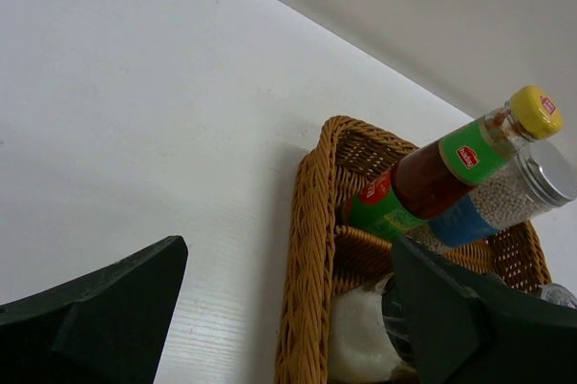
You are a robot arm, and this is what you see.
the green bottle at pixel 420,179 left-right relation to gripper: right
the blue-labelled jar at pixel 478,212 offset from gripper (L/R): right: 157 mm
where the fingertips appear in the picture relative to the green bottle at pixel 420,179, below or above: below
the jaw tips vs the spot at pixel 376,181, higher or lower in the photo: lower
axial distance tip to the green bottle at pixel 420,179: 101 mm
